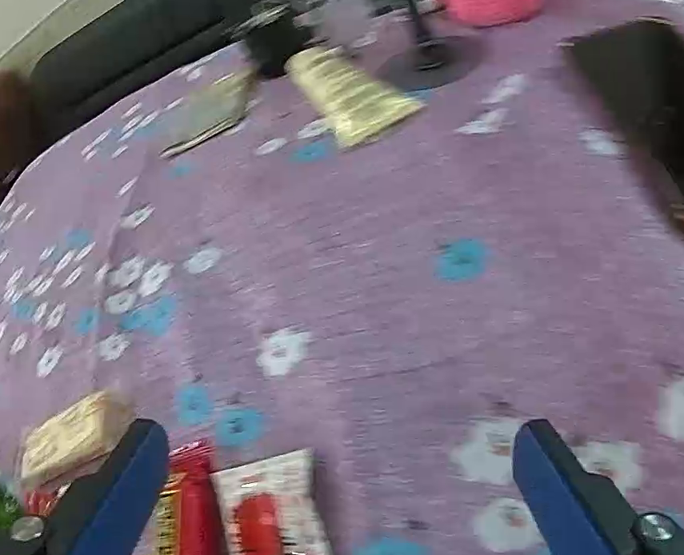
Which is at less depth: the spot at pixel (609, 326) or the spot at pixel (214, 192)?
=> the spot at pixel (609, 326)
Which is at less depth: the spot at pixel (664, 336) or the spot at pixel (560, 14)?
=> the spot at pixel (664, 336)
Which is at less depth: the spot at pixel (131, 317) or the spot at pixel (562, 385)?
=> the spot at pixel (562, 385)
